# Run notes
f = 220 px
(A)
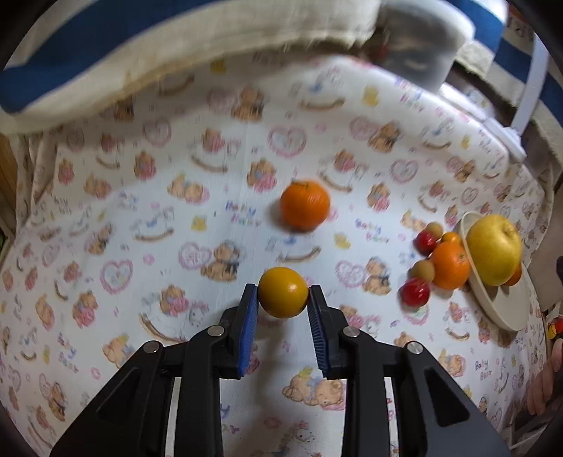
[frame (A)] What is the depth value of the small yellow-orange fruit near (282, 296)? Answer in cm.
Approximately 10.7 cm.
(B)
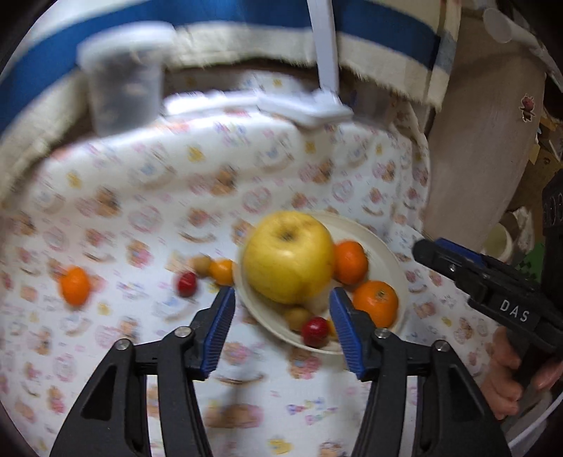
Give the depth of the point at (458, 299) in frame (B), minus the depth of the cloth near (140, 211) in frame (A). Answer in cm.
6.2 cm.
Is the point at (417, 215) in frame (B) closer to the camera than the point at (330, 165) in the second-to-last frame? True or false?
False.
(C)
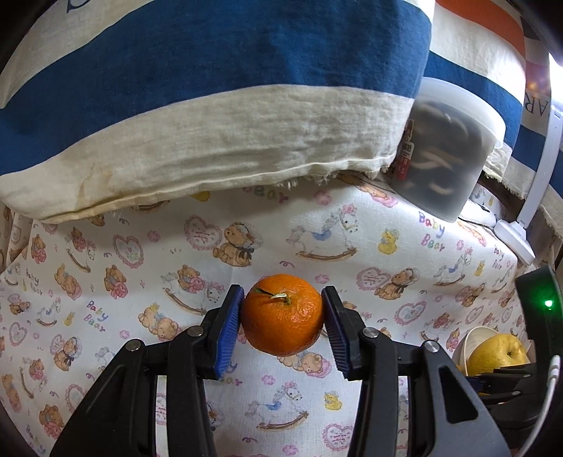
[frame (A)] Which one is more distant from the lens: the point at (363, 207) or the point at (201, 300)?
The point at (363, 207).
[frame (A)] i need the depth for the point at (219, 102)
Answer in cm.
Approximately 16.1 cm.
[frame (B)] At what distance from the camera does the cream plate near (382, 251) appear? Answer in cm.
Approximately 26.2 cm.
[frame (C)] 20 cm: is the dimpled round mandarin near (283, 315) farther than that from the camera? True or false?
False.
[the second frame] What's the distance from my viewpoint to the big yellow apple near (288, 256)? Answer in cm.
Approximately 16.4 cm.
